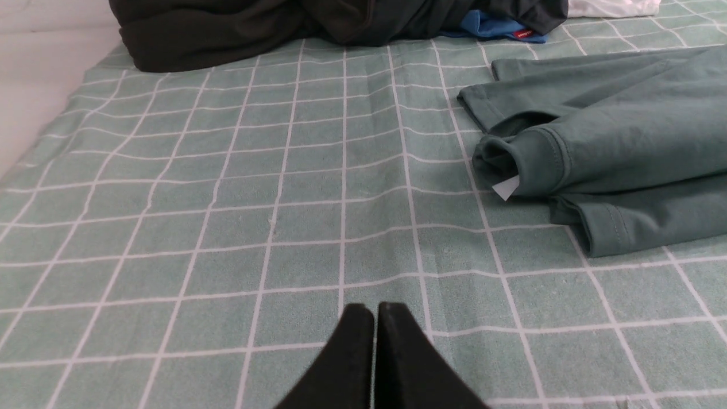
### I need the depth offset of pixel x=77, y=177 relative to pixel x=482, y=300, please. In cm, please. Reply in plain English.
Seen from the camera, pixel x=77, y=177 lies further off than pixel x=482, y=300 by about 12.8cm.

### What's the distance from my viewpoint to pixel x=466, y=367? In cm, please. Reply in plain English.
From where the picture was taken, pixel x=466, y=367 is about 25.0cm away.

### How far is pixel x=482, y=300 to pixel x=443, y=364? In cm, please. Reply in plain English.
The distance separating pixel x=482, y=300 and pixel x=443, y=364 is roughly 20.1cm.

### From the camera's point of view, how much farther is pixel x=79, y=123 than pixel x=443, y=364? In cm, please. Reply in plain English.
The extra depth of pixel x=79, y=123 over pixel x=443, y=364 is 38.9cm.

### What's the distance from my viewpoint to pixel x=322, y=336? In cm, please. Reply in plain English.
The image puts pixel x=322, y=336 at a depth of 27.4cm.

